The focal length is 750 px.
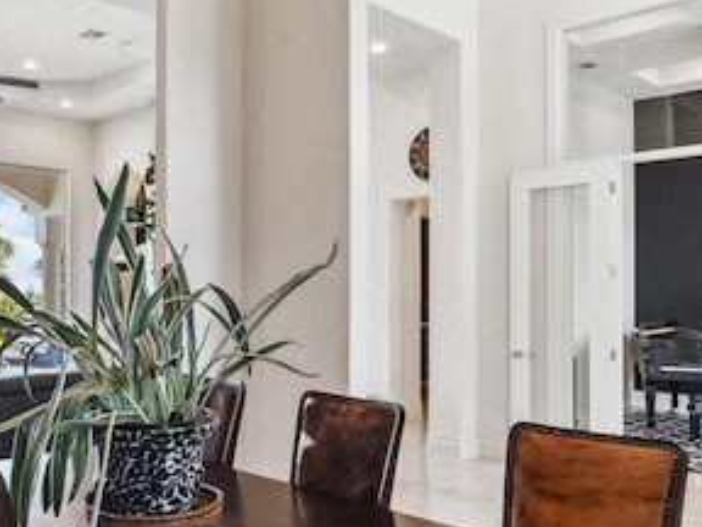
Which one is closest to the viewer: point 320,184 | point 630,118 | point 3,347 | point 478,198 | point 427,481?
point 3,347

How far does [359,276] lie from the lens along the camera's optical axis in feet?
12.7

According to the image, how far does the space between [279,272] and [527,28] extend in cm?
323

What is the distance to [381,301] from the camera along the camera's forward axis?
8065 mm

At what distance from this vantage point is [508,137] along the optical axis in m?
6.15

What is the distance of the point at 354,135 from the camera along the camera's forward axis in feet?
12.6

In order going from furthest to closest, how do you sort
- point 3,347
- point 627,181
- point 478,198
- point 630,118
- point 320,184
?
point 627,181
point 630,118
point 478,198
point 320,184
point 3,347

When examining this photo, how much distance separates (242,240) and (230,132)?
0.60 meters

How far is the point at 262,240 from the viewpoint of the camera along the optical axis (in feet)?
13.7

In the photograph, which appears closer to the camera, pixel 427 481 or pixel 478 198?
pixel 427 481

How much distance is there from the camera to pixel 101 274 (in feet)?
5.12

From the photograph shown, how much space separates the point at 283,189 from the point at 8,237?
24.4 ft

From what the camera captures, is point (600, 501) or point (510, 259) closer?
point (600, 501)

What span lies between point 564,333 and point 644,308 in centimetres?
433

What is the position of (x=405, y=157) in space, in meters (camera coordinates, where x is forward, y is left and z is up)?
(7.95, -0.52, 1.06)

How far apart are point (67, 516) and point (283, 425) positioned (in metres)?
2.20

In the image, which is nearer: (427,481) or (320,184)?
(320,184)

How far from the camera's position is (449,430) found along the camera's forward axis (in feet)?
20.2

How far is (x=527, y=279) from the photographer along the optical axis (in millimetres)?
5904

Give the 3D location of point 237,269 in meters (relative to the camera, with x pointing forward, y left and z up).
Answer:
(4.21, 0.65, -0.04)

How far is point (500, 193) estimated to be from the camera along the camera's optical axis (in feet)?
20.2

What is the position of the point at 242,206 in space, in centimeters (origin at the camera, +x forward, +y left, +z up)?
(425, 62, 32)

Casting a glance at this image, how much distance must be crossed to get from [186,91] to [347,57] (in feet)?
2.84
